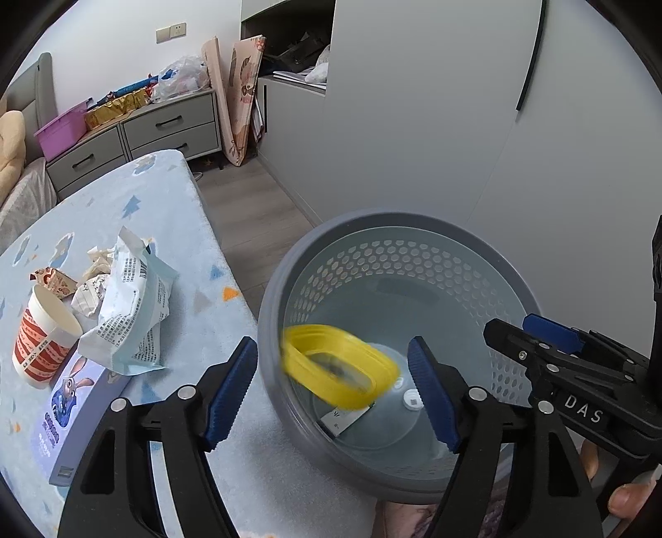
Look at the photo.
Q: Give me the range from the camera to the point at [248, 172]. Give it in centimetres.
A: 116.0cm
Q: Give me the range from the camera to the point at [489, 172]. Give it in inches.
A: 12.0in
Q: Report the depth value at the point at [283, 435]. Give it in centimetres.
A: 14.2cm
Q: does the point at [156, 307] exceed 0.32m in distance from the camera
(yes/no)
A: No
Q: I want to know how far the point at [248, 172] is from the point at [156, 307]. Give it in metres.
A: 1.193m
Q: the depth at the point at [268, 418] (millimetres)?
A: 148mm
